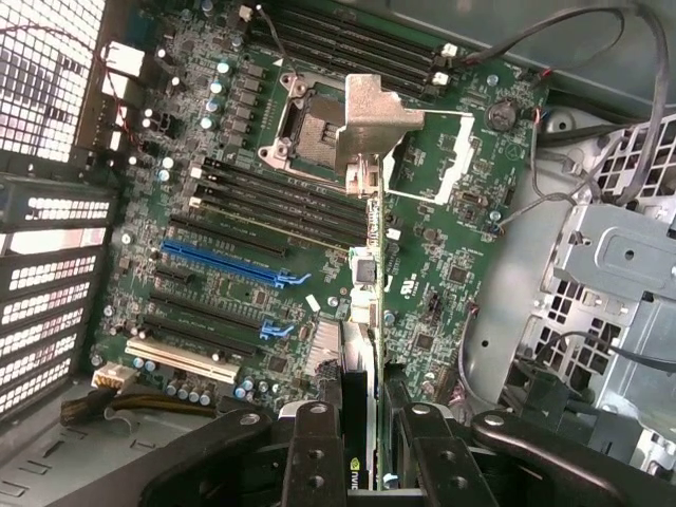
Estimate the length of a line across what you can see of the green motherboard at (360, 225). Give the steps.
Actual size ≈ 28.6 cm
Edge pixels: (130, 165), (492, 260)
Size in pixels = √((492 − 130)² + (260 − 165)²) = 374 px
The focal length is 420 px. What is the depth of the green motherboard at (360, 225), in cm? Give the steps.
Depth = focal length × actual size / size in pixels = 420 × 28.6 / 374 = 32.1 cm
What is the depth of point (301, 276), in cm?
32.0
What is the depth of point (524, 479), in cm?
9.2
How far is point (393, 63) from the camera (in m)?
0.304
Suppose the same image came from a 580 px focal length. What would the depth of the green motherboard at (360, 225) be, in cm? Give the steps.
Depth = focal length × actual size / size in pixels = 580 × 28.6 / 374 = 44.4 cm
